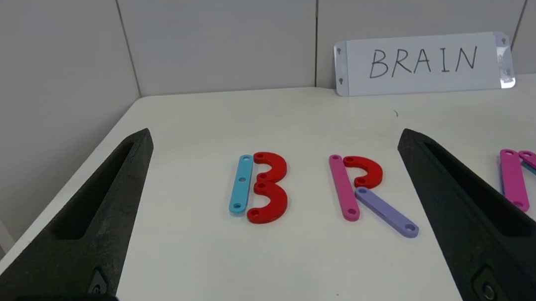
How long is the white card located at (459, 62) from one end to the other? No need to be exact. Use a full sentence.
At full length, the white card located at (459, 62) measures close to 344 mm.

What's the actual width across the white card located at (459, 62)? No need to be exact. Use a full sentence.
A gripper closing on the white card located at (459, 62) needs an opening of about 111 mm.

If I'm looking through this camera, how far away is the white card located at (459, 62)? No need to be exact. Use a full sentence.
Along the camera's viewing axis, the white card located at (459, 62) is 640 mm out.

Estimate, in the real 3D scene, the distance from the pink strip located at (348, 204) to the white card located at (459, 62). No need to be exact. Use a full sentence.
The pink strip located at (348, 204) and the white card located at (459, 62) are 477 mm apart.

